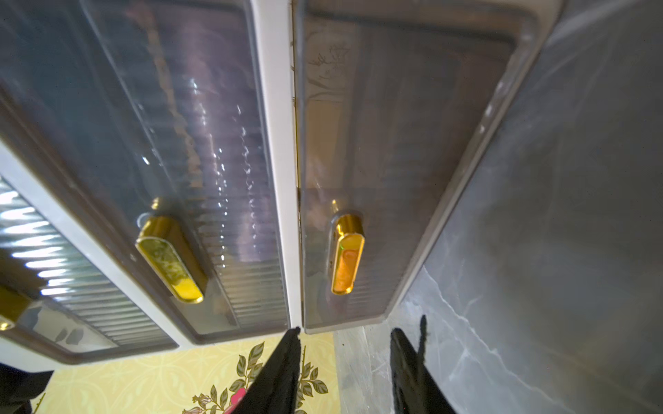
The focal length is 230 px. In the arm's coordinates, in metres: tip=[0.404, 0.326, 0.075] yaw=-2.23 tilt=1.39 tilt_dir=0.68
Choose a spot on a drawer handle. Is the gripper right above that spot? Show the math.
Drawer handle: at (162, 245)
Going straight down, the gripper lands at: (485, 320)
Offset right in the image ≈ -0.018 m
Offset up in the image ≈ 0.037 m
Image right, in the arm's axes = (cos(yaw), sin(yaw)) = (cos(-2.23), sin(-2.23)) = (-0.612, -0.790)
Image up, in the arm's axes = (-sin(yaw), cos(yaw)) = (0.790, -0.612)
Move = offset right * image right + offset up * image up = -0.018 * (-0.612, -0.790) + 0.037 * (0.790, -0.612) = (0.040, -0.008) m
Goal = tip + move = (0.404, 0.326) + (0.040, -0.008) = (0.444, 0.318) m
Distance to move = sqrt(0.040^2 + (-0.008)^2) = 0.041 m
Lined up (within 0.02 m)? 0.041 >= 0.02, so no
